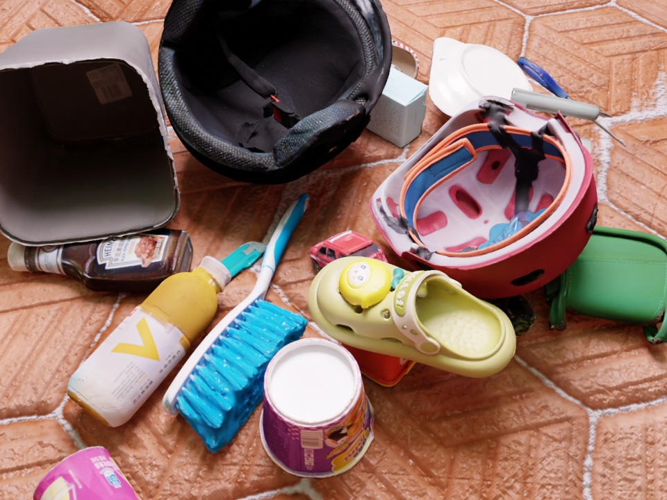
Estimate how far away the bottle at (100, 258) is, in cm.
71.2
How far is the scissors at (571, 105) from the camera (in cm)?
80.7
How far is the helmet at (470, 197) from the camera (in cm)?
65.8
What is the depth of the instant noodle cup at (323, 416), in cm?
58.2
